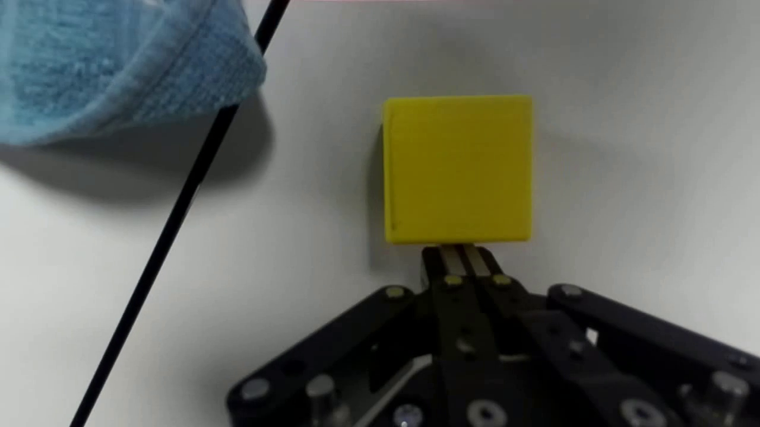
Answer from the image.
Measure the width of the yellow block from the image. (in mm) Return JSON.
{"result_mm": 52}
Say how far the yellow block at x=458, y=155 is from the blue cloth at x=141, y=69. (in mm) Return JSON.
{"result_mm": 100}
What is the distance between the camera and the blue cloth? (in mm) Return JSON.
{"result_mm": 110}
